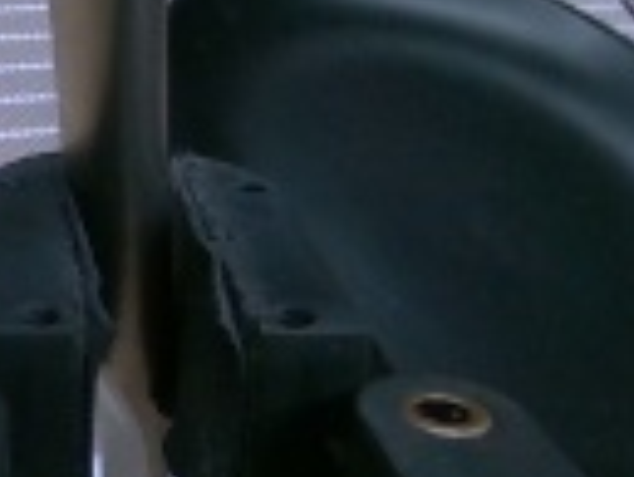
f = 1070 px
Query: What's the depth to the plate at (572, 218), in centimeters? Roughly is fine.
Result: 34 cm, roughly.
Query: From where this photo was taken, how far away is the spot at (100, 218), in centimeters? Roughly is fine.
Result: Approximately 9 cm.
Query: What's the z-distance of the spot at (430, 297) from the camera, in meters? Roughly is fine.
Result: The depth is 0.30 m.
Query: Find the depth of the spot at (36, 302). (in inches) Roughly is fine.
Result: About 3 in.
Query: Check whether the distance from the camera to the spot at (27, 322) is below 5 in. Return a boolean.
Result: True
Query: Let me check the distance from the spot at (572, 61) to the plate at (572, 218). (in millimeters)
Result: Somewhere around 63 mm.
